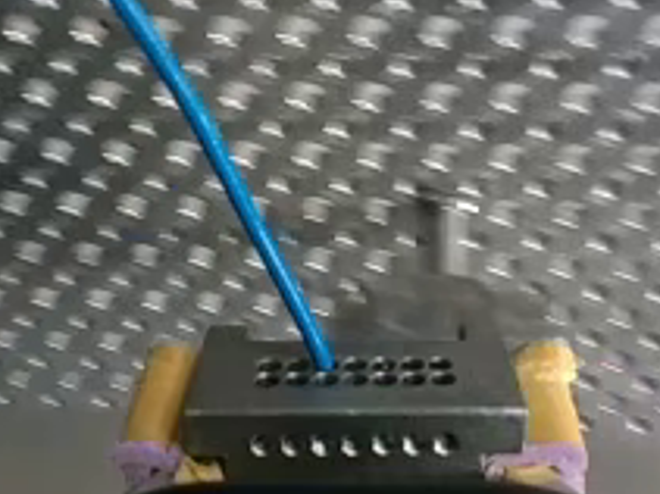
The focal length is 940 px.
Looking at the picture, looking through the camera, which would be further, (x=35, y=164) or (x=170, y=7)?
(x=35, y=164)

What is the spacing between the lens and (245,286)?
0.320 meters

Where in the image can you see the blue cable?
(176, 89)

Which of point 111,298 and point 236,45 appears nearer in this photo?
point 236,45

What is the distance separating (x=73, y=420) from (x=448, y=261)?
16.8 centimetres

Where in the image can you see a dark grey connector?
(351, 392)

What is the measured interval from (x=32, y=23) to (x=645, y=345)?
21.9cm

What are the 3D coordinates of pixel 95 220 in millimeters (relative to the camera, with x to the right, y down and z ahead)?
(-77, -9, 311)

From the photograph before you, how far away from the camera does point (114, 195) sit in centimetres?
30.4

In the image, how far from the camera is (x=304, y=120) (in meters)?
0.279

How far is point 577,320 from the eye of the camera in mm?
311

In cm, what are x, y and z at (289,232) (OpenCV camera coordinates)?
(-1.3, -0.5, 30.7)

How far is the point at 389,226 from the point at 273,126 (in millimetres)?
49

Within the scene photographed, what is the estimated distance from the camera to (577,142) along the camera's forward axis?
0.275 metres

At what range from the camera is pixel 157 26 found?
267 millimetres

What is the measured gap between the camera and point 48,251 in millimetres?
321

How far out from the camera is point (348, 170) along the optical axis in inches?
11.35

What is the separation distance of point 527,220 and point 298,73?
85 millimetres
